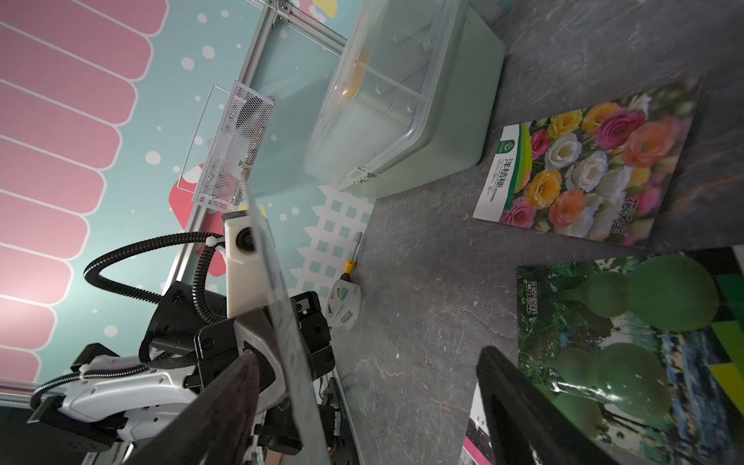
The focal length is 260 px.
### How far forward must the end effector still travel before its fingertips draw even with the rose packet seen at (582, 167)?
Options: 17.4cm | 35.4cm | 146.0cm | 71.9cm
17.4cm

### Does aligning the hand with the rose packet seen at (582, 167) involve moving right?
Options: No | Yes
Yes

